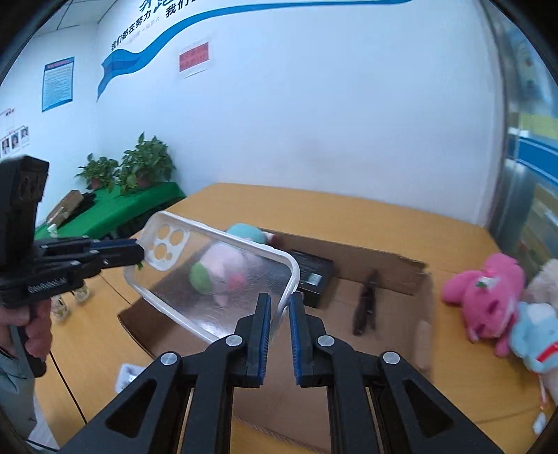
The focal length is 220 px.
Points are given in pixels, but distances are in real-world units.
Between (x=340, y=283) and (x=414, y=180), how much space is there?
59.0 centimetres

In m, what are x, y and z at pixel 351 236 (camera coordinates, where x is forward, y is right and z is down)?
(0.594, 0.208, -0.018)

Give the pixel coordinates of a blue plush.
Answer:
[537,331]

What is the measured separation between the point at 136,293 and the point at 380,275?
1.818ft

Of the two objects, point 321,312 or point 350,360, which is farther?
point 321,312

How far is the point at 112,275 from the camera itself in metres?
0.478

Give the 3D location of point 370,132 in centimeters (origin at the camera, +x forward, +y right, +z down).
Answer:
(68.6, 35.0, -41.9)

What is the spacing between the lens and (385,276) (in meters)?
0.395

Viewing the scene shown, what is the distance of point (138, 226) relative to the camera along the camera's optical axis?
117.6 centimetres

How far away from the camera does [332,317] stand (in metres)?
0.359

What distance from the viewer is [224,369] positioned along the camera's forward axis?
0.207 ft

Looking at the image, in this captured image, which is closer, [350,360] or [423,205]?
[350,360]

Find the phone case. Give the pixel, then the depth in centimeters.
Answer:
(216, 269), 16.5 centimeters

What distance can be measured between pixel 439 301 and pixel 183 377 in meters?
0.496

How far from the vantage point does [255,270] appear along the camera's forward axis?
160mm

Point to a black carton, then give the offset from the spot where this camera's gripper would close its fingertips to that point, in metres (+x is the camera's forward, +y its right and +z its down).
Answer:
(315,275), offset (0.264, 0.068, 0.025)

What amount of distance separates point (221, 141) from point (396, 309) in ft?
3.372

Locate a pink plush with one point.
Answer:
(484, 290)

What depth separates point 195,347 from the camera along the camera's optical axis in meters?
0.313

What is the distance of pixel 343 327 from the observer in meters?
0.339

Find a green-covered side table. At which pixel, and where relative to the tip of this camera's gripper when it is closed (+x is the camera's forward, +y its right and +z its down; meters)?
(115, 209), offset (0.829, -0.936, -0.226)

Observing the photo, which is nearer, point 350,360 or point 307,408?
point 350,360
